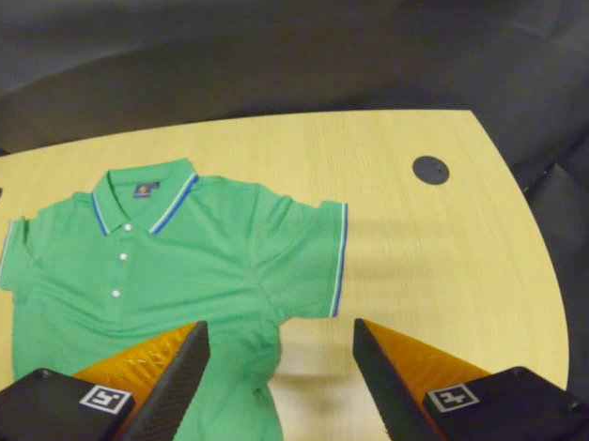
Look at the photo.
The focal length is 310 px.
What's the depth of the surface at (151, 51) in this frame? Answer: 0.330 meters
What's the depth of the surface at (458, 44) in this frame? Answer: 0.327 meters
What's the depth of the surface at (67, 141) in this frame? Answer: 0.482 meters
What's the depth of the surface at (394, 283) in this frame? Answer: 0.306 meters
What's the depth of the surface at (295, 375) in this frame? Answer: 0.260 meters
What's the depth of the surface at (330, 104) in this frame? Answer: 0.463 meters
